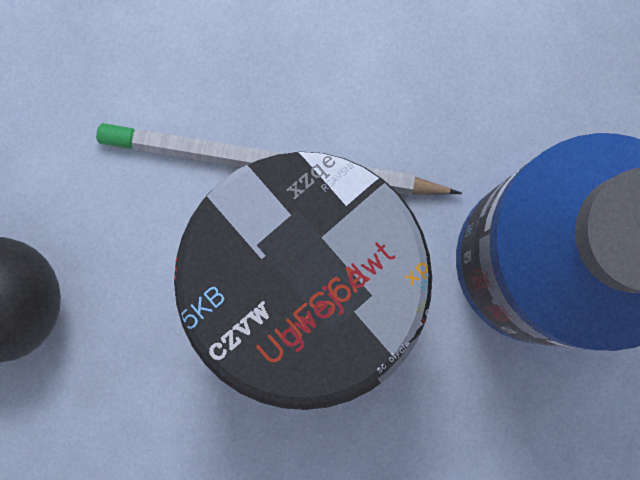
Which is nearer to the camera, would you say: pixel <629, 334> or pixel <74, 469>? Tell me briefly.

Going with pixel <629, 334>.

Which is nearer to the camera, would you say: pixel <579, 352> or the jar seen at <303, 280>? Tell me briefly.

Going with the jar seen at <303, 280>.

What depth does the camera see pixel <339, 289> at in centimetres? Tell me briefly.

About 29.1 cm from the camera.

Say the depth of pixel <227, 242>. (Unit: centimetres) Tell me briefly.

Estimated at 29.2 cm.

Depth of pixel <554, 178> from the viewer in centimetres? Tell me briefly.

29.0 cm or so.

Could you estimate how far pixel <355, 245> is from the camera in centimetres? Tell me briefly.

Pixel <355, 245> sits about 29.2 cm away.

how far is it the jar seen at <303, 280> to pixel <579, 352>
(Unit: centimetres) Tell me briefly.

That's roughly 14.0 cm.

